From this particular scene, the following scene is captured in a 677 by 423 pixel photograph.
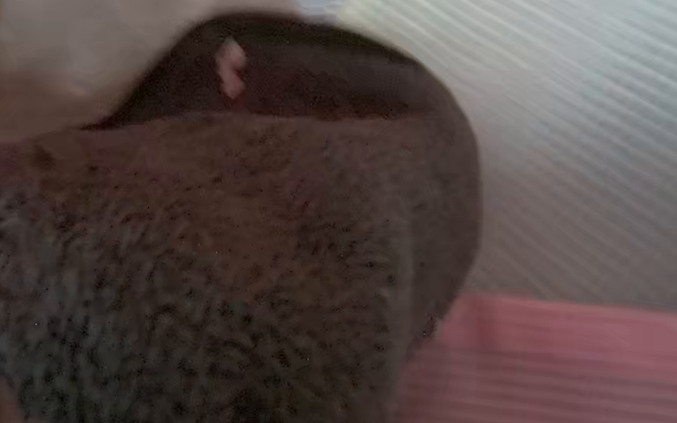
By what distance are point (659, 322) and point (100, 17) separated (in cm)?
17.9

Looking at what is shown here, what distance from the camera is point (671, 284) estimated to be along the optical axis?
13.0 centimetres

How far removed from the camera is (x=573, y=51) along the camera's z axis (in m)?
0.14

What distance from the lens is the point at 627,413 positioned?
0.13 m

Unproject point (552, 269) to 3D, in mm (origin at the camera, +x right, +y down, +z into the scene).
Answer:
(48, 11, 135)

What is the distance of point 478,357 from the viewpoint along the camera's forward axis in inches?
5.34

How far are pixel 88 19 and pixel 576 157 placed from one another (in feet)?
0.52

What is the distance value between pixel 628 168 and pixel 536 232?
0.081ft

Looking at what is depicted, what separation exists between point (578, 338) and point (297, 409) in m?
0.09

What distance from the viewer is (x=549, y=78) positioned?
0.14 meters

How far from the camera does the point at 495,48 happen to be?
145mm

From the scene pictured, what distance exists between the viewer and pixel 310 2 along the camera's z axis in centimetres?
15.8

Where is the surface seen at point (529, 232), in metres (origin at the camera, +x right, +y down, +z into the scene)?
(0.044, 0.004, 0.137)

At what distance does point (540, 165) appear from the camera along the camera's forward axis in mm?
139

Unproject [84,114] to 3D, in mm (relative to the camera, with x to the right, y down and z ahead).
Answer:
(-86, -30, 168)

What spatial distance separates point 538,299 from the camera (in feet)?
0.44
